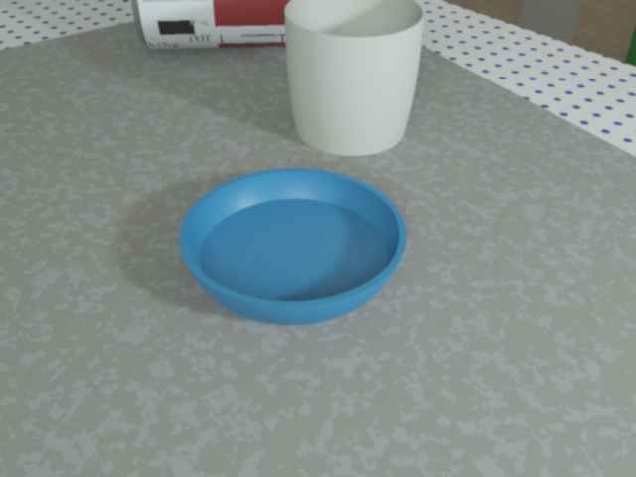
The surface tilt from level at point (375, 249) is 0 deg.
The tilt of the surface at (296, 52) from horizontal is 89 deg.
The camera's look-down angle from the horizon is 38 deg.
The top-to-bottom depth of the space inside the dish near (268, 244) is 1.2 centimeters.
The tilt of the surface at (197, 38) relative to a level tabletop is 55 deg.
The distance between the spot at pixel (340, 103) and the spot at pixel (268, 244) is 8.7 centimeters.
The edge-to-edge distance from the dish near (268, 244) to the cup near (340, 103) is 3.7 centimeters.
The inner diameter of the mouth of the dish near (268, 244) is 8.9 centimeters.
